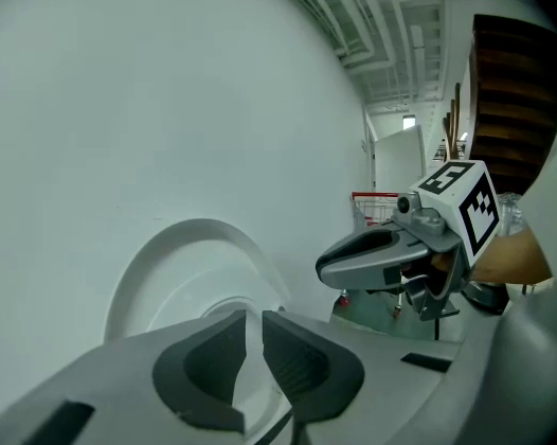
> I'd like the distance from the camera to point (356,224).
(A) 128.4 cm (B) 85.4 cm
A
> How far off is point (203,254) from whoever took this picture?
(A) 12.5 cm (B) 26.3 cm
B
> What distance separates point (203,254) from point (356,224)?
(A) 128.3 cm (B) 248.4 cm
A
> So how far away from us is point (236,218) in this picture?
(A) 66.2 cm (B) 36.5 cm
B
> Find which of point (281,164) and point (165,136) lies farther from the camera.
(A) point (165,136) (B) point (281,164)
B
